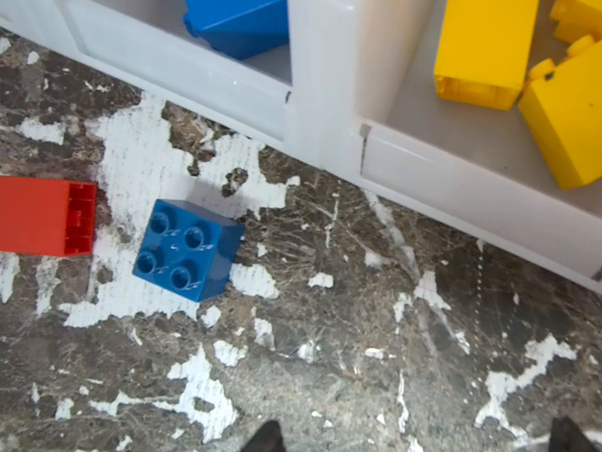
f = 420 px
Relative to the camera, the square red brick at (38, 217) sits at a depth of 22.3 centimeters.
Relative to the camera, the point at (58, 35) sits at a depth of 18.8 centimeters.
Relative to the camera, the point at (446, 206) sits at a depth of 13.8 centimeters.
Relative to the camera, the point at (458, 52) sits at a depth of 13.6 centimeters.
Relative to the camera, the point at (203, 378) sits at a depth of 21.5 centimeters.
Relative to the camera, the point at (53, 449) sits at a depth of 24.2 centimeters.
